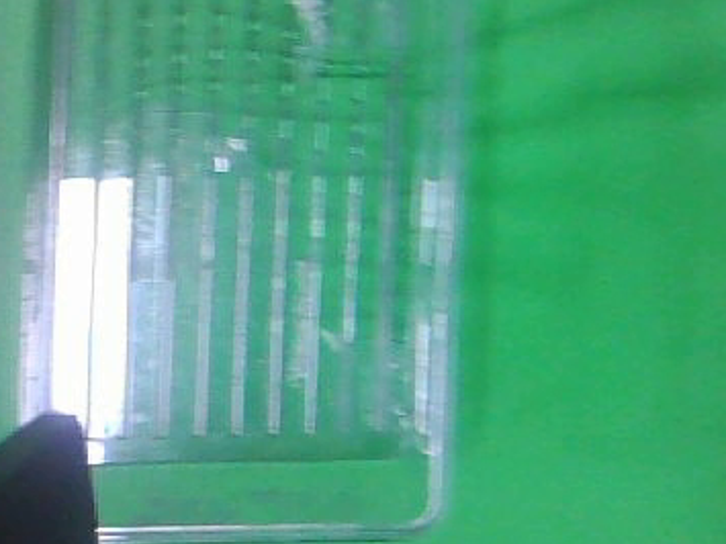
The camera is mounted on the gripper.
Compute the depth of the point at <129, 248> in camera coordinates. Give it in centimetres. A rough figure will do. 31 cm
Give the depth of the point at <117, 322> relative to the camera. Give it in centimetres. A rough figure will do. 31 cm
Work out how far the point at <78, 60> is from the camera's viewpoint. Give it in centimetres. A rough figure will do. 31 cm
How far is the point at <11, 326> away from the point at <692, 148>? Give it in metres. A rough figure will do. 0.21 m
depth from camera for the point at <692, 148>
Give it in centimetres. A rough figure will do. 31 cm
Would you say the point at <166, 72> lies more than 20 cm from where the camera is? yes
